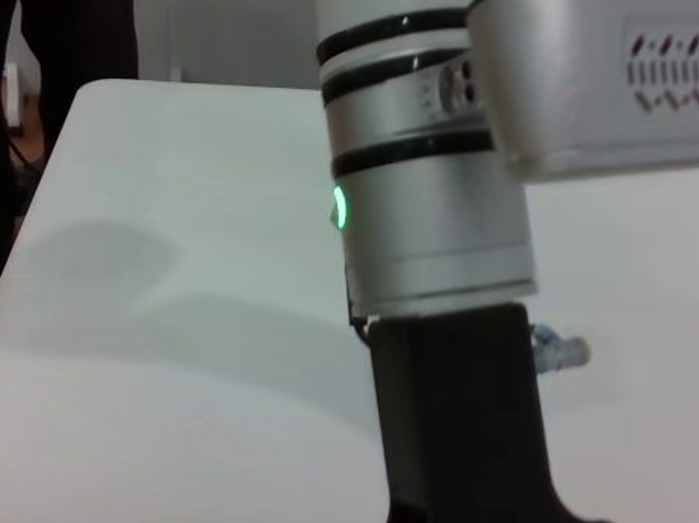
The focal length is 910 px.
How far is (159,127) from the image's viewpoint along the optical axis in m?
0.638

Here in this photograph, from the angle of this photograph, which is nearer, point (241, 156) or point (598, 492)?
point (598, 492)

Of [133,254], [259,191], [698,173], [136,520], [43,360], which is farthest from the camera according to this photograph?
[698,173]

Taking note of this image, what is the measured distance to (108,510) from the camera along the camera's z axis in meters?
0.375

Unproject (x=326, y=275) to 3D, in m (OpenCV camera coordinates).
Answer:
(-0.013, 0.008, 0.520)

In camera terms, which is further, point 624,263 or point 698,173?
point 698,173

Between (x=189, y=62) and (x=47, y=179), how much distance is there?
1.294 meters

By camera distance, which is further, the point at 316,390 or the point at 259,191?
the point at 259,191

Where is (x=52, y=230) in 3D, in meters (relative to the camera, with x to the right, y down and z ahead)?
(-0.173, -0.018, 0.527)

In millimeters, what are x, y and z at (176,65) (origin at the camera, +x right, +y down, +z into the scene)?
(-346, -392, 1810)

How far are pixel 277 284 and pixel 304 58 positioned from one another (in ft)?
4.547

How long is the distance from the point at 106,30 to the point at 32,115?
0.684m

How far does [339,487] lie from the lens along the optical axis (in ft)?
1.302

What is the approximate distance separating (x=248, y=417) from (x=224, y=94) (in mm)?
335

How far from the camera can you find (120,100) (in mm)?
665

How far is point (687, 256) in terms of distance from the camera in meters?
0.575

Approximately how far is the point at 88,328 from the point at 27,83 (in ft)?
5.233

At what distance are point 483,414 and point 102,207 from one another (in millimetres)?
354

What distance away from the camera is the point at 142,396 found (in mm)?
429

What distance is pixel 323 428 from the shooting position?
1.393 feet

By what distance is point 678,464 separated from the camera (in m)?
0.432

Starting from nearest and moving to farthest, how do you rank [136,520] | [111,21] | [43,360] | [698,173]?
[136,520]
[43,360]
[698,173]
[111,21]

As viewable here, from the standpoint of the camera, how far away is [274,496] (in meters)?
0.390
